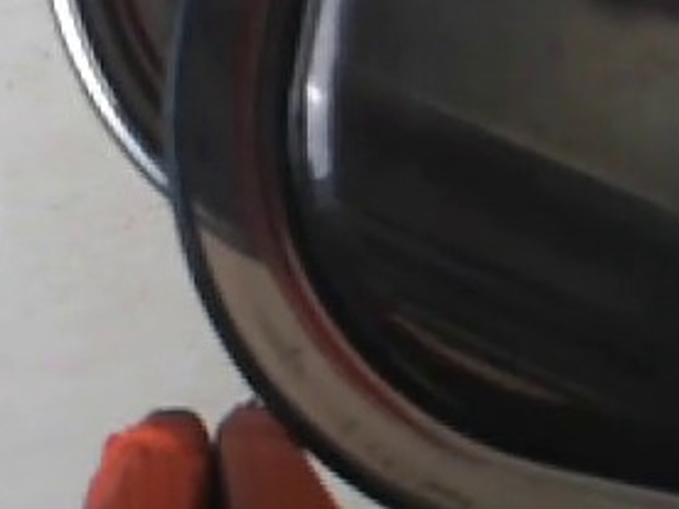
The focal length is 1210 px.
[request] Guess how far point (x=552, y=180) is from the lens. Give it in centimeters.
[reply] 17.1 cm, roughly.
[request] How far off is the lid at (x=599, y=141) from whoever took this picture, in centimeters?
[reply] About 17.2 cm from the camera.
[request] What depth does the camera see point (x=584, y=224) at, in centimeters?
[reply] The camera is 17.2 cm from point (x=584, y=224).
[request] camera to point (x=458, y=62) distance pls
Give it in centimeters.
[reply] Roughly 16.7 cm from the viewpoint.
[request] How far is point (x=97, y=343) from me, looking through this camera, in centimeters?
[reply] It's about 18.0 cm away.
